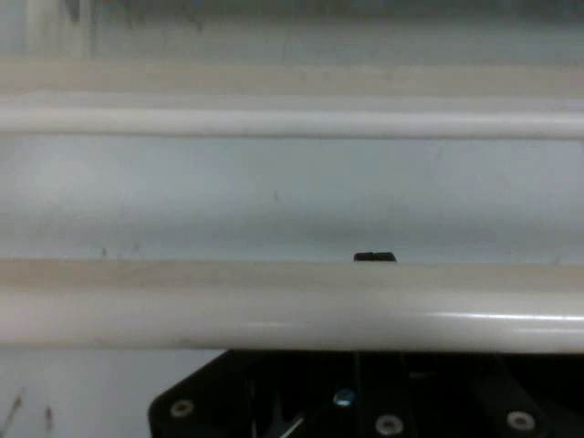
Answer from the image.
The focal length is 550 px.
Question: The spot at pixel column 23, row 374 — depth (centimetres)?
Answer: approximately 24.4 centimetres

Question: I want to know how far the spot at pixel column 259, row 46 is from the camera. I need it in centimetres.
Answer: approximately 28.0 centimetres

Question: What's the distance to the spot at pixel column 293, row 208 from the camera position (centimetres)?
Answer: approximately 27.5 centimetres

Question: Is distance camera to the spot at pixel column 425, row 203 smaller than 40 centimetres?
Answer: yes

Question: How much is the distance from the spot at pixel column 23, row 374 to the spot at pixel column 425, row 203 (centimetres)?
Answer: approximately 20.5 centimetres

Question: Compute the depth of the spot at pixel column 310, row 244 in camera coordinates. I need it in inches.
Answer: approximately 10.7 inches

